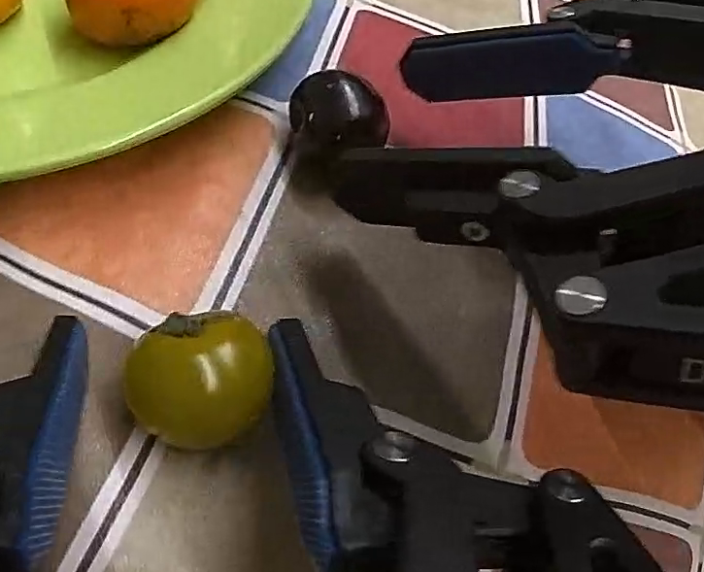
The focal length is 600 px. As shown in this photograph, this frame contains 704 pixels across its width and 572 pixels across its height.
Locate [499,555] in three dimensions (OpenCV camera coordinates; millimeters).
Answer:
(24, 40, 81)

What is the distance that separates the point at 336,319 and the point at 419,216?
3.6 cm

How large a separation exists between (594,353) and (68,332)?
0.301ft

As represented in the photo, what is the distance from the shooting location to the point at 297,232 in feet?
0.494

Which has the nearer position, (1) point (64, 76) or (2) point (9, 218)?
(2) point (9, 218)

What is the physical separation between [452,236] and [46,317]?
89mm

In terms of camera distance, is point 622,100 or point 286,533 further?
point 622,100

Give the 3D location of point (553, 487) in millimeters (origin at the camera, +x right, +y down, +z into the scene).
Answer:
(31, 30, 83)

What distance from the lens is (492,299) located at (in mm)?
157

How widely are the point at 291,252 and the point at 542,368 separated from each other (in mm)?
72

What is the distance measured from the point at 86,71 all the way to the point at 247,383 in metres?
0.106

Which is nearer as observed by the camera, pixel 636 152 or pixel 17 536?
pixel 17 536

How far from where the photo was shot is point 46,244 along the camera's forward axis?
5.07 inches

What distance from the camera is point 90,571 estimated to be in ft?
0.328

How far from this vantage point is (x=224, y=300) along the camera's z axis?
0.136 metres

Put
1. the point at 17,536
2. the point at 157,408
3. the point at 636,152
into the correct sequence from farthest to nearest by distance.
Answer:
the point at 636,152, the point at 157,408, the point at 17,536

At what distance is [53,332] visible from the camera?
0.104 metres

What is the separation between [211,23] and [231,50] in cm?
1.9

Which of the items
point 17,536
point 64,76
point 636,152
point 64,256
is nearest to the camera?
point 17,536

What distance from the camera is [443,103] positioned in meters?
0.190

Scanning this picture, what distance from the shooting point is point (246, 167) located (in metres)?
0.156

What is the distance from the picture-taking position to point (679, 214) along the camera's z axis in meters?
0.088

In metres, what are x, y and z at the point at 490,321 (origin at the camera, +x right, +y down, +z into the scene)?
(0.037, 0.010, 0.154)
